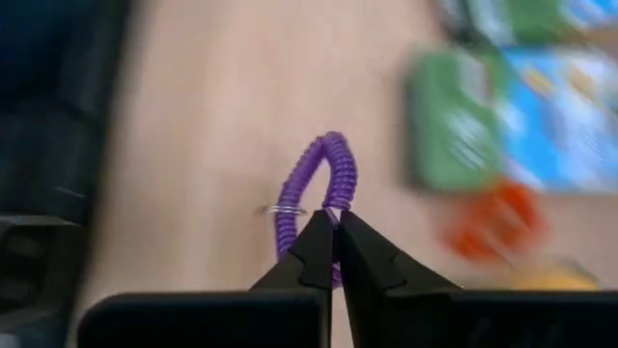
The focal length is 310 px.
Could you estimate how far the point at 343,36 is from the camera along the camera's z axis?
188 mm

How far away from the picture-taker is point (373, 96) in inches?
7.28

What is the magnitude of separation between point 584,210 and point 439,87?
119mm

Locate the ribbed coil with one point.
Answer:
(319, 197)

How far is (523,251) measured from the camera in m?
0.178

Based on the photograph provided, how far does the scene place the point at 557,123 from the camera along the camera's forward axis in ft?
0.519

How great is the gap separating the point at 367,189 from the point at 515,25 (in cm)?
11.7

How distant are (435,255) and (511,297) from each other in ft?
0.498

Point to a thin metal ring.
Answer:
[283, 210]

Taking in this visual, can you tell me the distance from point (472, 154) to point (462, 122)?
0.017 meters

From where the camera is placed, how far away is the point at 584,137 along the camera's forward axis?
158 millimetres

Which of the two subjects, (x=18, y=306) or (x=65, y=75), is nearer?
(x=18, y=306)

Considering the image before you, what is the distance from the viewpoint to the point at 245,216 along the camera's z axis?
0.571 feet

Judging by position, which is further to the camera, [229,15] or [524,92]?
[229,15]

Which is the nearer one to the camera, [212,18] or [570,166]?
[570,166]

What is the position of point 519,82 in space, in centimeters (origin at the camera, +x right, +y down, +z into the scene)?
(10.9, -4.6, 16.0)

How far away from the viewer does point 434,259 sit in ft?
0.576

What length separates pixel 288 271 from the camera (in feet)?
0.211

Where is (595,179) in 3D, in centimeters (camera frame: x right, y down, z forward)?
(14.5, 0.4, 15.6)
